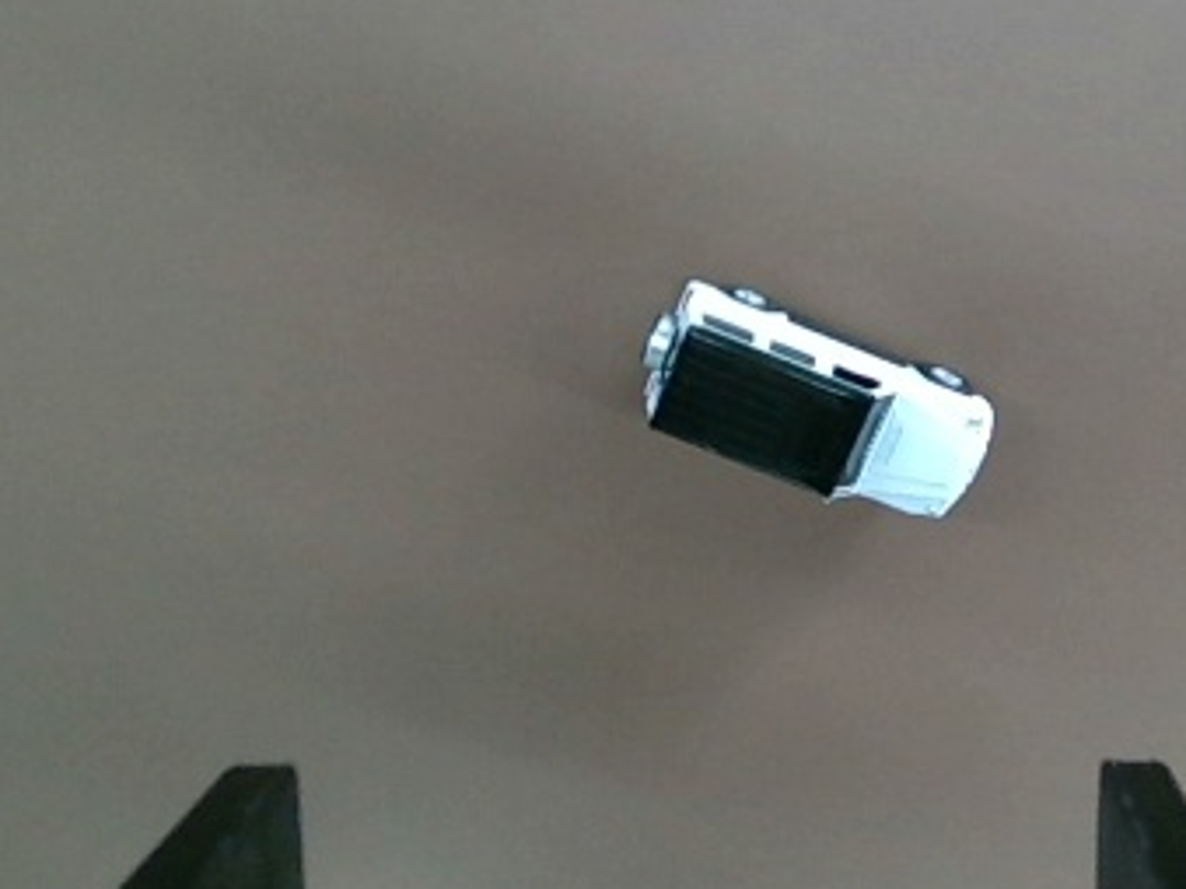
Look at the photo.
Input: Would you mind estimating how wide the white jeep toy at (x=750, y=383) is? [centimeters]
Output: 5.5 centimeters.
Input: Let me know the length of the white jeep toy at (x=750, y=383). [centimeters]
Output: 13.1 centimeters.
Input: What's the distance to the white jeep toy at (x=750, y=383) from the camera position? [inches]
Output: 18.7 inches.
